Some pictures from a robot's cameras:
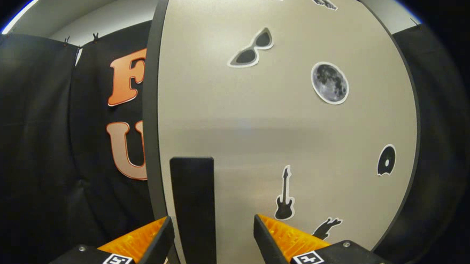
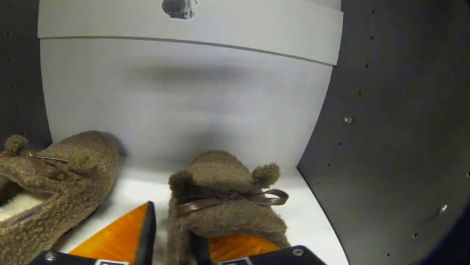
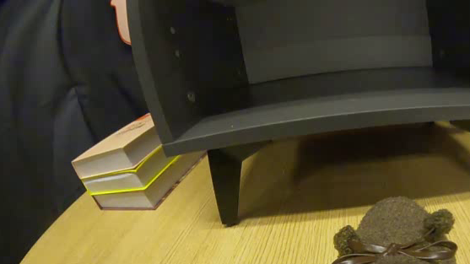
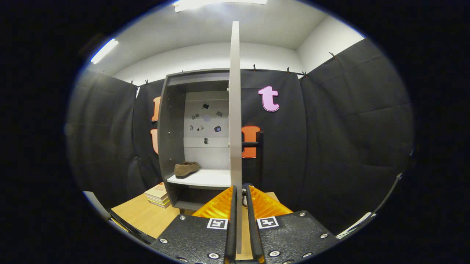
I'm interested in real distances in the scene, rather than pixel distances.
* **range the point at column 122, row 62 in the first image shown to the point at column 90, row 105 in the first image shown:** 11.2 in
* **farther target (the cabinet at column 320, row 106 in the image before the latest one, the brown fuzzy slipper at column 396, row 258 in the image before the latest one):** the cabinet
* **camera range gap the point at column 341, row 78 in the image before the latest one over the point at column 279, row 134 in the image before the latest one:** 5.6 in
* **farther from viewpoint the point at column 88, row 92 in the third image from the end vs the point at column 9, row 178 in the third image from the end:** the point at column 88, row 92 in the third image from the end
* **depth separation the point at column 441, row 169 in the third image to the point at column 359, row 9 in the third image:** 4.7 in
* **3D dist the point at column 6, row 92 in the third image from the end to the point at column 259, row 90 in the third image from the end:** 10.0 in
